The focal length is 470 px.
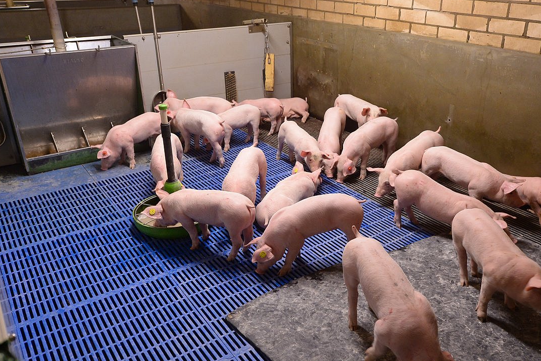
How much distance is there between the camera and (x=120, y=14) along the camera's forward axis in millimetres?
8943

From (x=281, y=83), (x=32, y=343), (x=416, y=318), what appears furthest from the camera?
(x=281, y=83)

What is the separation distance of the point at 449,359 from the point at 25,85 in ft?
17.0

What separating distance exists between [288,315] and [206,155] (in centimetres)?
326

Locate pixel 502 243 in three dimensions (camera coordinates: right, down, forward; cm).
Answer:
(152, 41, 300)

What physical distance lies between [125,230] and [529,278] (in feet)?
10.9

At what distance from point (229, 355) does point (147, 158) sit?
3622 mm

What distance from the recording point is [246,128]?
6.62m

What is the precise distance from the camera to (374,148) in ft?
19.1

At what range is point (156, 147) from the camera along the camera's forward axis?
4997 mm

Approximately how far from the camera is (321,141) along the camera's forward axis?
551cm

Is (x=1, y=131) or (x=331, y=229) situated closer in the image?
(x=331, y=229)

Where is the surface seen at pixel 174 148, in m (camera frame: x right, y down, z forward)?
(-1.03, -0.34, 5.04)

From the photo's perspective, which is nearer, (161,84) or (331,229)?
(331,229)

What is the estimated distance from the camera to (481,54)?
4708mm

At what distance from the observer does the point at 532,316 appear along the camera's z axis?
3.07 metres

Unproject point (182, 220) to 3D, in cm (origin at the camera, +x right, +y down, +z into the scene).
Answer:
(-74, 33, 393)

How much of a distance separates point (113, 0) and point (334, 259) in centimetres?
840

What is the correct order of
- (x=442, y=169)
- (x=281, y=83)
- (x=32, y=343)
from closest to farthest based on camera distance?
(x=32, y=343) < (x=442, y=169) < (x=281, y=83)

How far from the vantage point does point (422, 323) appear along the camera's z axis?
2.36 meters

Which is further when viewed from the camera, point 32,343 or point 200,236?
point 200,236

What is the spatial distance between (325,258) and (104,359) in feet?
5.98

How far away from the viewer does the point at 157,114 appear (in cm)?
583
